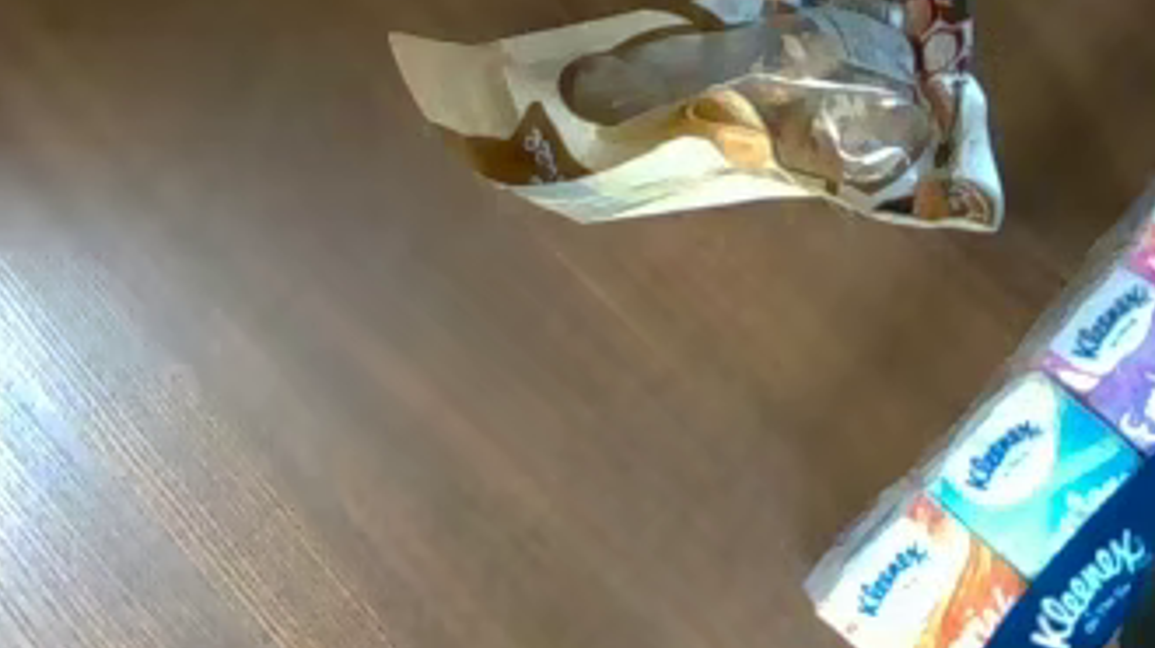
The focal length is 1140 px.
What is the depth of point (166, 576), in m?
0.449
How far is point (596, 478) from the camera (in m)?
0.433
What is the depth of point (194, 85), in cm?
47.6
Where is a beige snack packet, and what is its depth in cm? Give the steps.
Position in the image: (785, 89)
Edges: (481, 173), (969, 77)
Apparent span = sqrt((969 - 481)^2 + (173 - 77)^2) = 497 px
True span ≈ 17.5 cm
Distance = focal length * true span / apparent span = 1140 * 17.5 / 497 = 40.1 cm
